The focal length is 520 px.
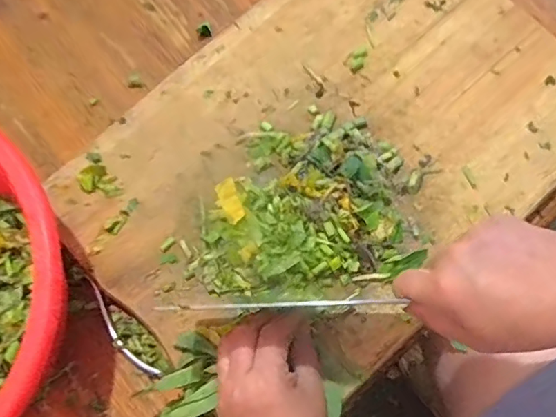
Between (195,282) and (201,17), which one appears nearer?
(195,282)

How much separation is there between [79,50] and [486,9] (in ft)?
1.241

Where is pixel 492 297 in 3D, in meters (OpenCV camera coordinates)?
(0.111, 0.046, 0.254)

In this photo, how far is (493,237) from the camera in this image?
27.2 cm

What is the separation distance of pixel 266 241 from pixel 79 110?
226mm

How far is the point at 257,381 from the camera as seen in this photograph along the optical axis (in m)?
0.328

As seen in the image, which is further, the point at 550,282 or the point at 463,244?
the point at 463,244

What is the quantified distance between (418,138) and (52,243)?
0.297 meters

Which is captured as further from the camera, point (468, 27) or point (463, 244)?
point (468, 27)

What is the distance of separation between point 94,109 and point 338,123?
0.223 m

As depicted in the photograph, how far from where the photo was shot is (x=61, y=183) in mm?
471

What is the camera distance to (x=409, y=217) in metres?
0.423

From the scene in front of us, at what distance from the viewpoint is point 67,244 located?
44.1 cm

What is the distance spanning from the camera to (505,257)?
10.33 inches

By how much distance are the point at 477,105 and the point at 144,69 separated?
305 millimetres

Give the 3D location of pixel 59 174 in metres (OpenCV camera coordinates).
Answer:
(-0.185, -0.025, 0.476)

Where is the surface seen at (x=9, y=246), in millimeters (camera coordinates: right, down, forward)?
(-209, 33, 430)

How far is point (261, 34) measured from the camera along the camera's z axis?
50.5cm

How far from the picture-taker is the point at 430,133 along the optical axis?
1.479ft

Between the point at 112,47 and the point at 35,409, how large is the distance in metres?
0.333

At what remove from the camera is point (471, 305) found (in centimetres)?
25.8

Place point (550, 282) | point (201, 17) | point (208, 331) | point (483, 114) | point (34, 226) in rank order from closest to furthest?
1. point (550, 282)
2. point (34, 226)
3. point (208, 331)
4. point (483, 114)
5. point (201, 17)

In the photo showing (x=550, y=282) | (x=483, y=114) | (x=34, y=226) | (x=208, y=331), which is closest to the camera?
(x=550, y=282)
